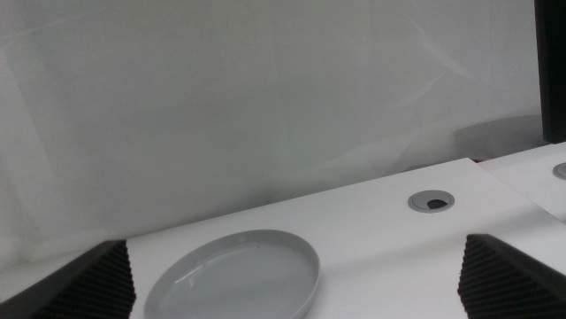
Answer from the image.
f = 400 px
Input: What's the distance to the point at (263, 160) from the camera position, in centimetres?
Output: 61.2
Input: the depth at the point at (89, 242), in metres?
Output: 0.622
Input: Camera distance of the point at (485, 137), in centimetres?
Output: 67.4
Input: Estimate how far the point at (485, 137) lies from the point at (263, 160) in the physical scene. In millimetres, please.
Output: 376
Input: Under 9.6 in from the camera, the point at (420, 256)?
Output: No.
